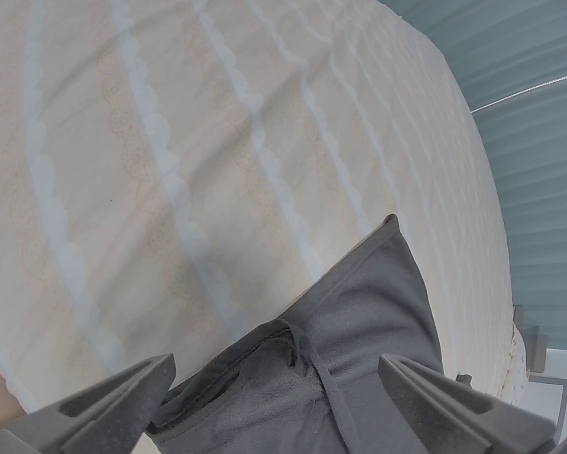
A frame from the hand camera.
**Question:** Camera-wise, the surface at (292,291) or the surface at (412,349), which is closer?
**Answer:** The surface at (292,291), by the look of it.

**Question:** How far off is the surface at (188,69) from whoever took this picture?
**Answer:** Estimated at 0.150 m.

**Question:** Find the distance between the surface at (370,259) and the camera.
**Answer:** Maybe 0.206 m.

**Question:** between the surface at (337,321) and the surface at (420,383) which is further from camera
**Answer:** the surface at (337,321)

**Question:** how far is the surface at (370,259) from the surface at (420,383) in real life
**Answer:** Looks like 0.151 m.

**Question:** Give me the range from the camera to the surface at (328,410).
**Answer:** Close to 0.153 m.

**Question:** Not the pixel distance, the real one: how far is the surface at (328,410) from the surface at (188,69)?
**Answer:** The distance is about 0.302 m.

